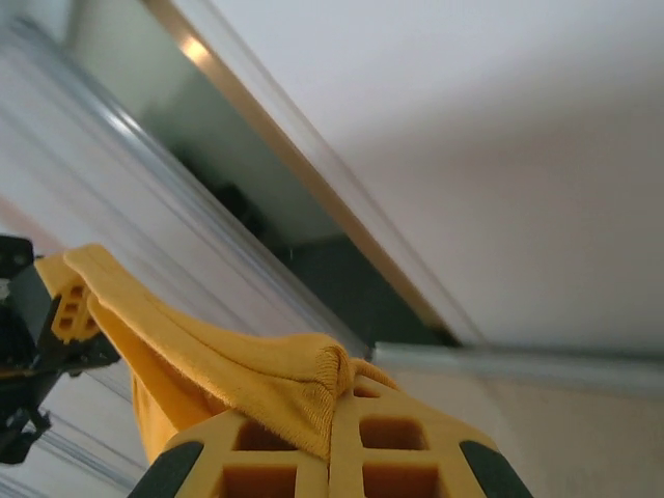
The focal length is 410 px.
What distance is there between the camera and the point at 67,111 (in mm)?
689

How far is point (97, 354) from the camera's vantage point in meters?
0.32

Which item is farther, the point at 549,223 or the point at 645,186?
the point at 549,223

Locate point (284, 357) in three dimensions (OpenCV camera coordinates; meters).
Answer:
(-0.009, 0.021, 0.079)

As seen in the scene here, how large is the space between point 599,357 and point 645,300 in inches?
5.91

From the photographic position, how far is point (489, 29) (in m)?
0.40

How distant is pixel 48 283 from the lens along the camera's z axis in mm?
272

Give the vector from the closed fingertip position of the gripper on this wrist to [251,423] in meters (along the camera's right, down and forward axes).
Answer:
(-0.014, -0.003, -0.022)

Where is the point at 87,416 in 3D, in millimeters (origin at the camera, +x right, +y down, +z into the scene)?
(-403, 283, 674)

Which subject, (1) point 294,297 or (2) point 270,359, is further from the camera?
(1) point 294,297

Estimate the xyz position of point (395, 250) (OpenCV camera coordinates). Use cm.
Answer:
(12.6, 0.8, 77.6)

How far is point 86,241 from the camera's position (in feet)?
2.30

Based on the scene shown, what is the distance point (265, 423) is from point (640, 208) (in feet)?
1.79

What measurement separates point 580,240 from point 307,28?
0.45 meters

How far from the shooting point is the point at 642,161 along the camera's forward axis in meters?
0.43

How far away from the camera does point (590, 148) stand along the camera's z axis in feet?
1.46

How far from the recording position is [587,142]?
44.0cm

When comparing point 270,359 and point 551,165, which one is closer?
point 270,359

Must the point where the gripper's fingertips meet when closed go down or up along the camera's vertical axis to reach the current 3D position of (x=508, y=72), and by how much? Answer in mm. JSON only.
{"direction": "up", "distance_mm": 217}

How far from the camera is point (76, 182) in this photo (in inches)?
27.36

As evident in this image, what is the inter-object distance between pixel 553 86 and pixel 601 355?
48.3 centimetres

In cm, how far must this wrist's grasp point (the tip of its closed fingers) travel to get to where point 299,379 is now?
2.2

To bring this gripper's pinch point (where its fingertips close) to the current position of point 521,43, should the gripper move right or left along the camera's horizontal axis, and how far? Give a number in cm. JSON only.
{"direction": "right", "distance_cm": 18.8}

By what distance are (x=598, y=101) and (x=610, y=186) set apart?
111 mm

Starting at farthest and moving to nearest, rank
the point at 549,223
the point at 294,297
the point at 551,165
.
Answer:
the point at 294,297, the point at 549,223, the point at 551,165

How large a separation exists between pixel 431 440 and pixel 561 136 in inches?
18.87

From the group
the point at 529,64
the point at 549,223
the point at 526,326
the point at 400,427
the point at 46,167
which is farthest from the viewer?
the point at 526,326
